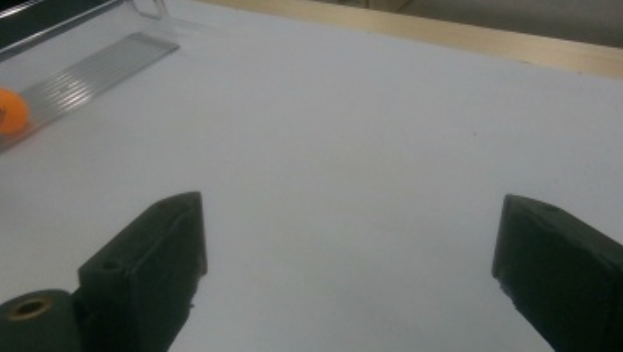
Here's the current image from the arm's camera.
Of pixel (x=271, y=131) and pixel (x=50, y=0), the one farther from the camera is pixel (x=50, y=0).
distance from pixel (x=557, y=136) to pixel (x=363, y=139) is roughly 13.7 cm
The distance from pixel (x=50, y=0) to pixel (x=190, y=66) is 16.3 cm.
From where the picture was taken, pixel (x=363, y=139) is about 29.4 cm away.
